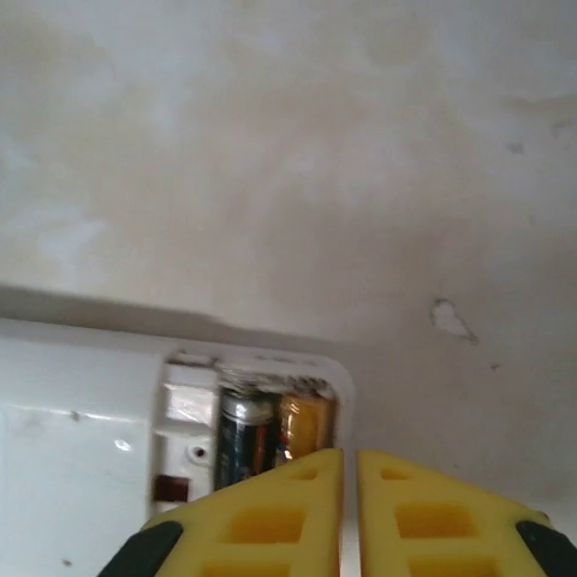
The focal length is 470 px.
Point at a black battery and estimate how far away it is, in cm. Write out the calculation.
Pixel: (247, 429)
Endpoints: (218, 438), (275, 443)
Size in the image = √((275 - 218)² + (443 - 438)²) = 57 px
True size ≈ 1.1 cm
Distance = focal length · true size / size in the image = 470 · 1.1 / 57 = 9.1 cm
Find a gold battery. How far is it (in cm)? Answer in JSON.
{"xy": [305, 415], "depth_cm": 9.0}
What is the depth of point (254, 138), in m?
0.094
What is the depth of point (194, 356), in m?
0.092
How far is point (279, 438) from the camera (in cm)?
9.1
